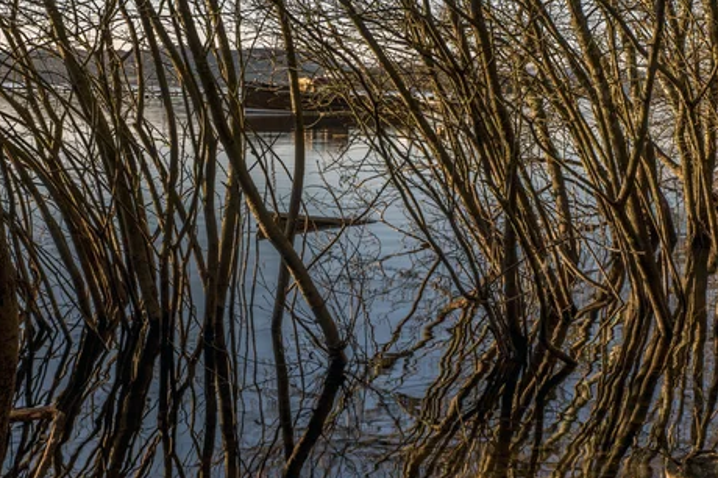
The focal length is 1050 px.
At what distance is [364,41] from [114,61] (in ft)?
5.70

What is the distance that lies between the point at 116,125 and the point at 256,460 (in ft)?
8.65

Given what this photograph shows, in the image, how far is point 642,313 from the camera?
9.00 m

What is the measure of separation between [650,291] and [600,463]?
2956mm

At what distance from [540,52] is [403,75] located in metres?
1.14

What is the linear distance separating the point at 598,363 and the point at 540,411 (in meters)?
1.50

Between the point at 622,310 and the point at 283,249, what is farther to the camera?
the point at 622,310

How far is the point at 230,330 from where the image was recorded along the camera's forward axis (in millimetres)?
8330

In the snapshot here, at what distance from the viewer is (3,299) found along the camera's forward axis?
388 cm

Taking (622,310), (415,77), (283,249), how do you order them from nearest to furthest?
(283,249) → (415,77) → (622,310)

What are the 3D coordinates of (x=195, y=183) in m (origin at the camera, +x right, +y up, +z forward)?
(-1.19, 0.40, 7.68)

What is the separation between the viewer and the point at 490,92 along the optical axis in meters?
6.70

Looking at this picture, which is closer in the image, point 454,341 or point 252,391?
point 252,391

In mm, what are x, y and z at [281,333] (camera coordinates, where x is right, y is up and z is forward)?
(-642, -784, 8766)

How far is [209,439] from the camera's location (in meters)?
6.17

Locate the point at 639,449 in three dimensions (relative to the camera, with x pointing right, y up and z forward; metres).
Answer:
(1.54, -1.15, 5.85)

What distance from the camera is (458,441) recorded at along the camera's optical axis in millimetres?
6105

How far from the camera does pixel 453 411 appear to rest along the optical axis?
6.76 metres

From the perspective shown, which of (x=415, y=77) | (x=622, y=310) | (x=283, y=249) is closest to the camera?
(x=283, y=249)

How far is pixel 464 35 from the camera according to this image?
710 centimetres

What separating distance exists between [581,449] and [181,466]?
86.0 inches

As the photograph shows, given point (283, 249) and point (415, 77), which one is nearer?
point (283, 249)

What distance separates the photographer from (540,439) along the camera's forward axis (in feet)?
20.0
